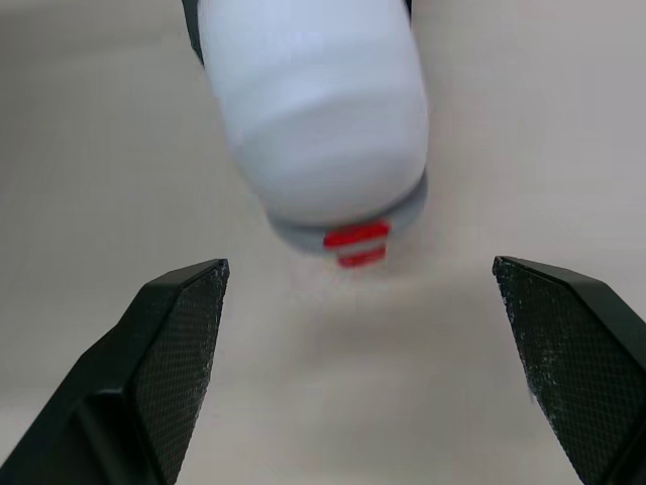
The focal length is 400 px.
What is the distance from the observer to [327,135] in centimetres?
9.6

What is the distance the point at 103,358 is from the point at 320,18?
87mm

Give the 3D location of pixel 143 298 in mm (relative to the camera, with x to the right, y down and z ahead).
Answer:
(-32, 10, 70)

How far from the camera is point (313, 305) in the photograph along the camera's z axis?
0.166 metres

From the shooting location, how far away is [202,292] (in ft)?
0.274

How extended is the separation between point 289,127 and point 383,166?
0.084ft

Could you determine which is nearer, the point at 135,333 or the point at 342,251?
the point at 135,333

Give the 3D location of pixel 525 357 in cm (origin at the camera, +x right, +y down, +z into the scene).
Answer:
(4.5, 2.5, 8.7)

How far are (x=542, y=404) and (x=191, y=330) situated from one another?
0.072 meters

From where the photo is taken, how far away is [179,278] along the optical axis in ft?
0.259

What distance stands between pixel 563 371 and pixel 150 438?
0.073m

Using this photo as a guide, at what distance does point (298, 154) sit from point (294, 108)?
1.1 centimetres

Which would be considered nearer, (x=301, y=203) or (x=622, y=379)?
(x=622, y=379)

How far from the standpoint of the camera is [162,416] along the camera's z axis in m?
0.063

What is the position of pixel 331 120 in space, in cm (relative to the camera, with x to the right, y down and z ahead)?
(0.2, -3.0, 9.5)

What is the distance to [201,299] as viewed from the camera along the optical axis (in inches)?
3.25

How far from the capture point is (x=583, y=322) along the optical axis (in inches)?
2.66

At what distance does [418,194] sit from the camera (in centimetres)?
11.7

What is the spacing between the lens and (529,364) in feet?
0.279

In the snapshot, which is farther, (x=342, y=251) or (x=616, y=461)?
(x=342, y=251)

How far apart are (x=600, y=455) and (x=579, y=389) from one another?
0.40 inches
